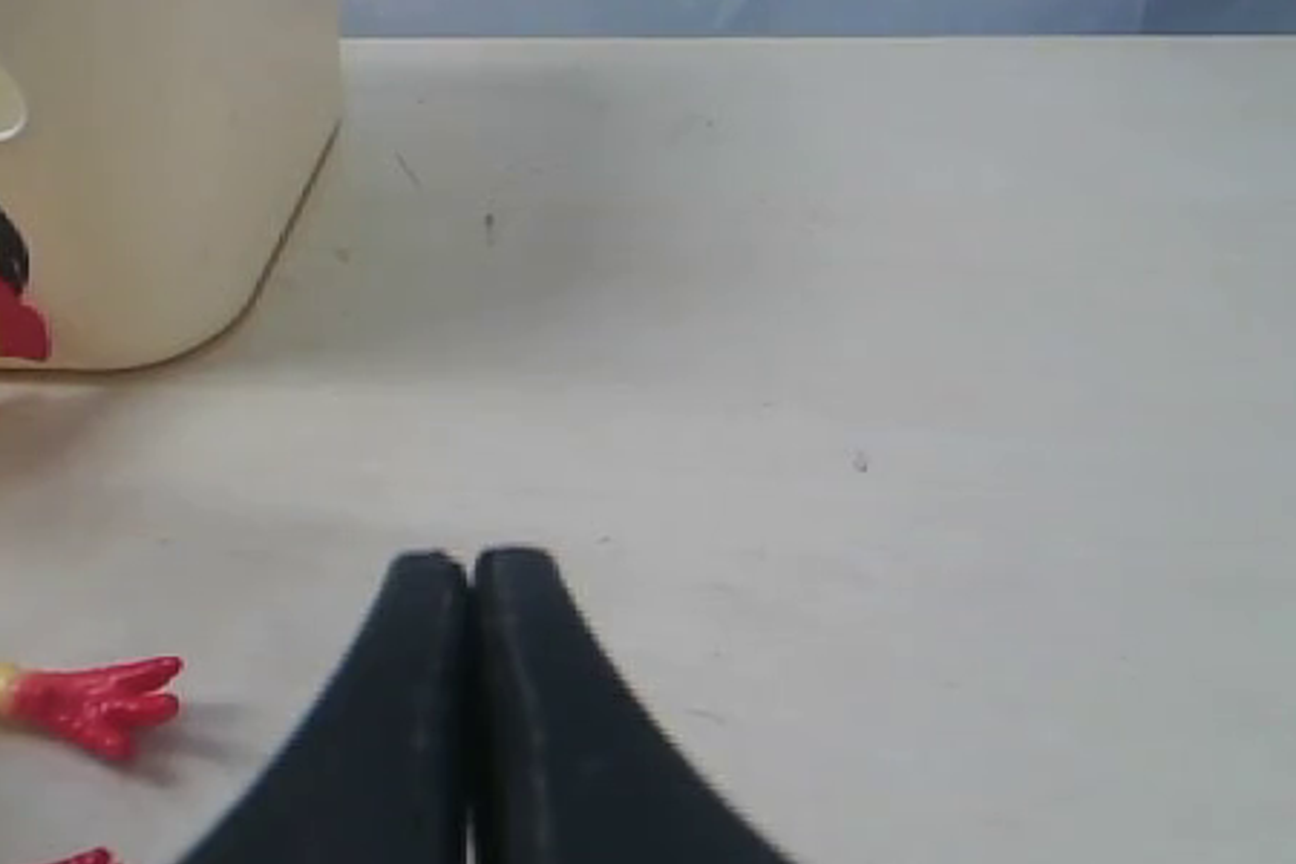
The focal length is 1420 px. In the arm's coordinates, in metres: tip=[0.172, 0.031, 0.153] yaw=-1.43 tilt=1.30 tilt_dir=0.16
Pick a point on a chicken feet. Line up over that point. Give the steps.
Chicken feet: pixel (96, 704)
Where the gripper would land: below the picture
Error right in the picture ≈ -0.092 m
Error up in the picture ≈ 0.133 m
Picture right, in the arm's axes = (cos(yaw), sin(yaw)) = (cos(-1.43), sin(-1.43)) = (0.140, -0.990)
Picture up, in the arm's axes = (-sin(yaw), cos(yaw)) = (0.990, 0.140)
Move = error right · picture right + error up · picture up = -0.092 · (0.140, -0.990) + 0.133 · (0.990, 0.140) = (0.119, 0.110) m
Goal = tip + move = (0.172, 0.031) + (0.119, 0.110) = (0.291, 0.141) m
Length of the move = √(0.119² + 0.110²) = 0.162 m
Lined up before the move (within 0.02 m)? 0.162 ≥ 0.02, so no
